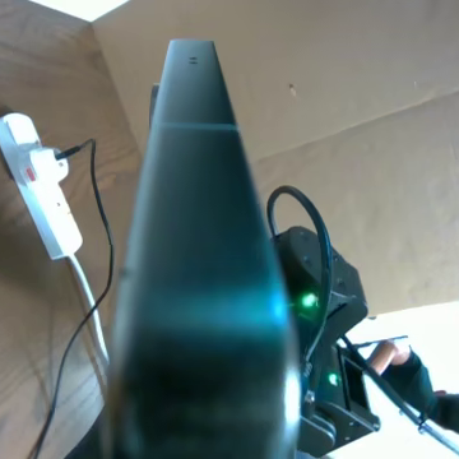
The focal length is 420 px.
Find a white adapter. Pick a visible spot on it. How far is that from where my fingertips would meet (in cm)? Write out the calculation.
Where the fingertips would meet: at (176, 376), depth ≈ 9.5 cm
White adapter: at (40, 171), depth ≈ 53.3 cm
Forward = object depth − fingertip depth = 53.3 − 9.5 = 43.8 cm
Right of the fingertips ≈ -17.9 cm
Down from the fingertips ≈ -10.9 cm
Total distance = √(forward² + right² + down²) = √(43.8² + (-17.9)² + (-10.9)²) = 48.6 cm
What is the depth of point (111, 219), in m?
0.762
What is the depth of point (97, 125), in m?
0.813
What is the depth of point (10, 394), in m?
0.459
